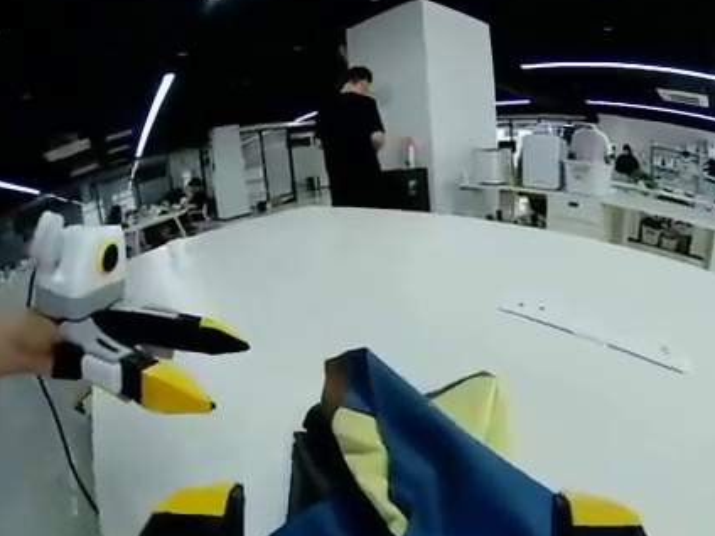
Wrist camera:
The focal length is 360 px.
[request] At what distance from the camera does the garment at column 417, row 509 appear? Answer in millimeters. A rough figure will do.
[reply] 152
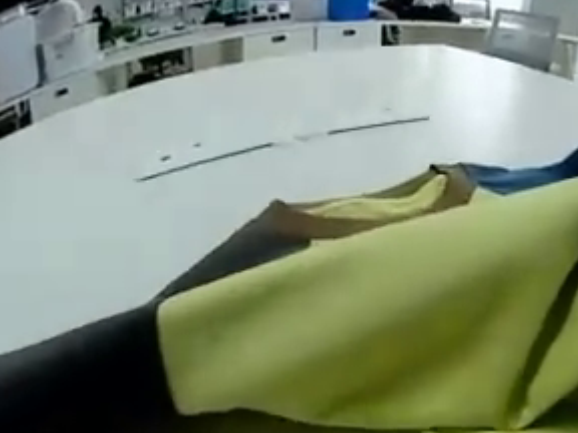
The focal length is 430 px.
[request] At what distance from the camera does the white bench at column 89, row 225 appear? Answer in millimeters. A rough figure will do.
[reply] 307
